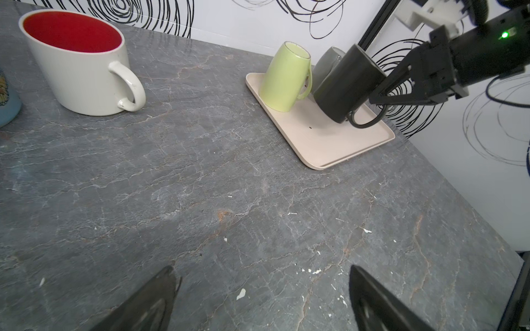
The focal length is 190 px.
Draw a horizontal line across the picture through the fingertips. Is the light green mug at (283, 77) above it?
Yes.
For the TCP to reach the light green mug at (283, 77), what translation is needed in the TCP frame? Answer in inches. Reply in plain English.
1.6 in to the right, 2.8 in up and 12.9 in forward, relative to the hand.
